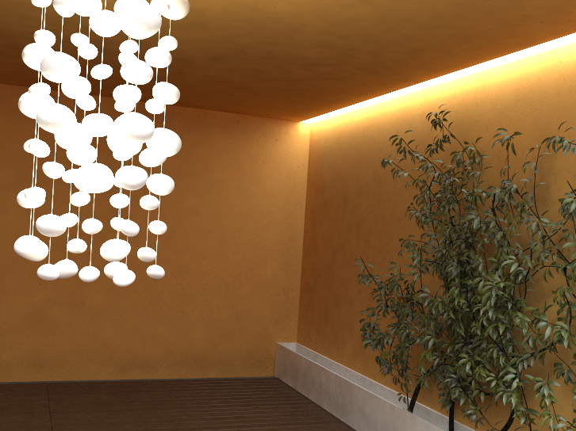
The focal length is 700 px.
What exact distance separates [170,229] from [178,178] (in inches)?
22.3

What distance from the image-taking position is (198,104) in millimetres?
7609

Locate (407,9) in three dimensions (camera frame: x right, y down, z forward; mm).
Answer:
(658, -1135, 3898)

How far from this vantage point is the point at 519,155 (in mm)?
4675

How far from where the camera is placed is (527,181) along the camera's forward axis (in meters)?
4.58

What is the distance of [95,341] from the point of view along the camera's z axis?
751 cm

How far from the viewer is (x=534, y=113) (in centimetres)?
456

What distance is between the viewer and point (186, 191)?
7.83 metres

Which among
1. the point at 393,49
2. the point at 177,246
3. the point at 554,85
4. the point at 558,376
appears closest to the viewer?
the point at 558,376

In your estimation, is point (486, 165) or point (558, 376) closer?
point (558, 376)

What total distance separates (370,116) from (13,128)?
3.59 metres

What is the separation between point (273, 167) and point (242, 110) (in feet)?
2.59

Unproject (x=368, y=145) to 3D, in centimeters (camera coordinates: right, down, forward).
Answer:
(78, -68, 684)

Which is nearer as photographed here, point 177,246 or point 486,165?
point 486,165

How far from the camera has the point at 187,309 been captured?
7840 millimetres

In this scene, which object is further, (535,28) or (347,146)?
(347,146)

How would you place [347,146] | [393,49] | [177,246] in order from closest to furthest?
1. [393,49]
2. [347,146]
3. [177,246]

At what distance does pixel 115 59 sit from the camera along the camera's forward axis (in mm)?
5718

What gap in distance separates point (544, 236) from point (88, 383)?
16.6 feet

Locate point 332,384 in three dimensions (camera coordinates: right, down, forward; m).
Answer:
(0.43, 1.61, 6.63)

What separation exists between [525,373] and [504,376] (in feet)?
1.19

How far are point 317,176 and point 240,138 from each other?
971mm

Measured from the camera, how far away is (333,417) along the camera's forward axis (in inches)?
255
